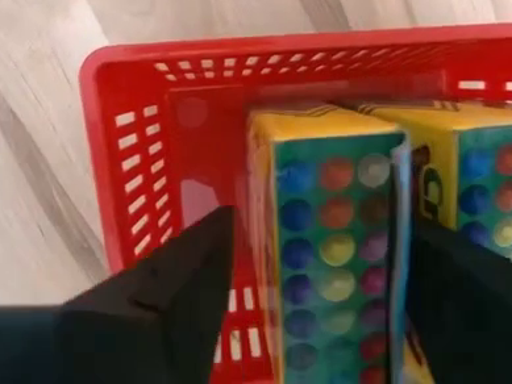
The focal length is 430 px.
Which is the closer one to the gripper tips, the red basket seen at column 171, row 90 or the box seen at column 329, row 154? The box
